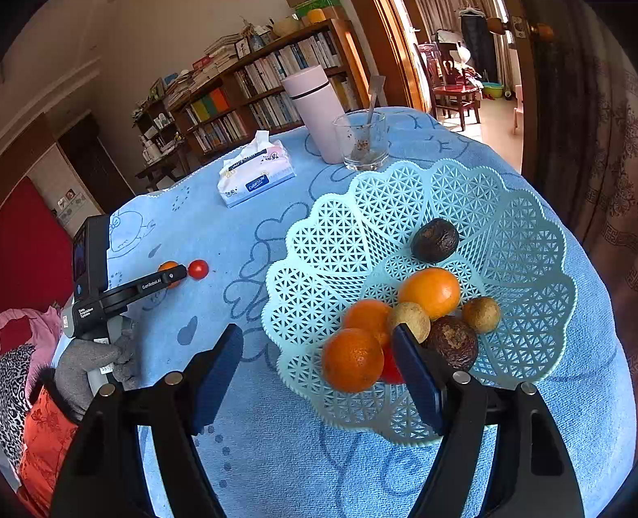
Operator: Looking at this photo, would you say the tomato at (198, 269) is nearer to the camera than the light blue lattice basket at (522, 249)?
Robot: no
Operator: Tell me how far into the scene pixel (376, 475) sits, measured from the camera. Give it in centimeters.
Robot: 11.0 cm
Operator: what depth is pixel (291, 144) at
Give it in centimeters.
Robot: 47.5 cm
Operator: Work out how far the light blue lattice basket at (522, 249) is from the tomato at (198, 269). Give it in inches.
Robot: 13.5 in
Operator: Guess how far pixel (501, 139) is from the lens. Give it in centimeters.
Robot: 168.4 cm
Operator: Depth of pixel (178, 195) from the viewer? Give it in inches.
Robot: 20.7 in
